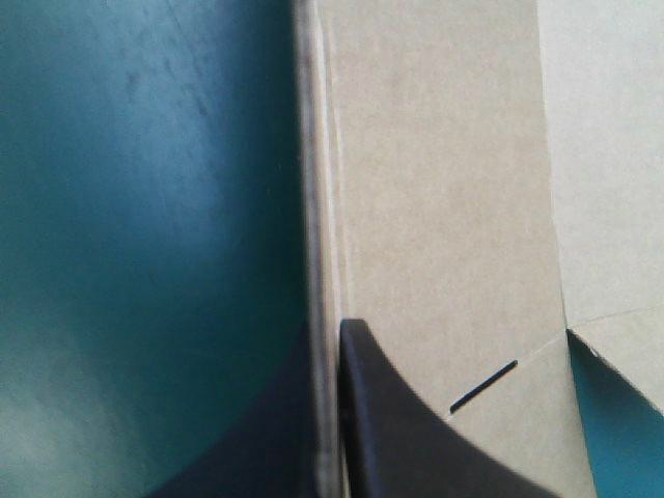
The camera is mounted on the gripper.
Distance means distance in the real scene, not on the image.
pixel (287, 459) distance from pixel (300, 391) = 1.9cm
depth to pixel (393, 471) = 6.3cm
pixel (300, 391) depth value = 8.5cm
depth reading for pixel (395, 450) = 6.8cm
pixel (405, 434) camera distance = 7.2cm
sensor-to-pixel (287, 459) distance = 6.7cm
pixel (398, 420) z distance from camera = 7.6cm
